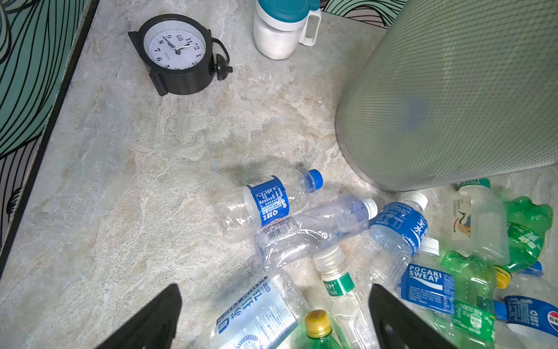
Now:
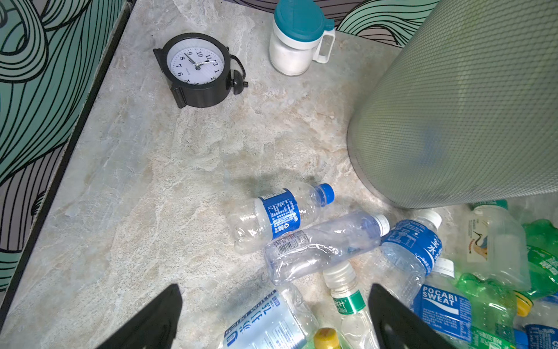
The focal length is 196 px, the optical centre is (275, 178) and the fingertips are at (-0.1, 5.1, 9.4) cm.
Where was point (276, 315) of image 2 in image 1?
[267, 301]
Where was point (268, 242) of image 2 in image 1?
[257, 229]
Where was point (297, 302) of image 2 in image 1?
[288, 287]
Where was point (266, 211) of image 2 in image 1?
[254, 199]
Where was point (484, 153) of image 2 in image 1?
[468, 132]
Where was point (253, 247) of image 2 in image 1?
[242, 235]
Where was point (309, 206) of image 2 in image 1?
[297, 192]
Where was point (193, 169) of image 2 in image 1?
[178, 160]
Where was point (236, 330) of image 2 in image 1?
[227, 317]
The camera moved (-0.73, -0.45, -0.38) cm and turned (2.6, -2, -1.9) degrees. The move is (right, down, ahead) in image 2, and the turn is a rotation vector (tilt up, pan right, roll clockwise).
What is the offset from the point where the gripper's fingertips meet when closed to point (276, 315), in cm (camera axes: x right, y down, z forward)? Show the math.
In image 1: (267, 301)
Lens distortion: small
Corrected for the turn = (267, 301) rotated by (-2.6, 2, 1.9) degrees = (269, 313)
Parallax in x = 269 − 276 = -7 px, too small to triangulate
Depth ≈ 22.0 cm
Right of the camera ≈ 0.2 cm
Down from the camera ≈ 14.3 cm
Offset = (right, down, depth) − fingertips = (0.2, 14.3, 22.0) − (-0.1, 5.1, 9.4) = (0.3, 9.2, 12.6) cm
If I closed now, would that point be between the fingertips? no
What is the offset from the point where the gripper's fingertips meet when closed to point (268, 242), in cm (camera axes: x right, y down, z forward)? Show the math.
In image 1: (257, 229)
Lens distortion: small
Corrected for the turn = (257, 229) rotated by (-2.6, 2, 1.9) degrees = (262, 238)
Parallax in x = 262 − 268 = -6 px, too small to triangulate
Depth ≈ 24.5 cm
Right of the camera ≈ -0.9 cm
Down from the camera ≈ 7.4 cm
Offset = (right, down, depth) − fingertips = (-0.9, 7.4, 24.5) − (-0.1, 5.1, 9.4) = (-0.8, 2.3, 15.1) cm
If I closed now, would that point be between the fingertips? no
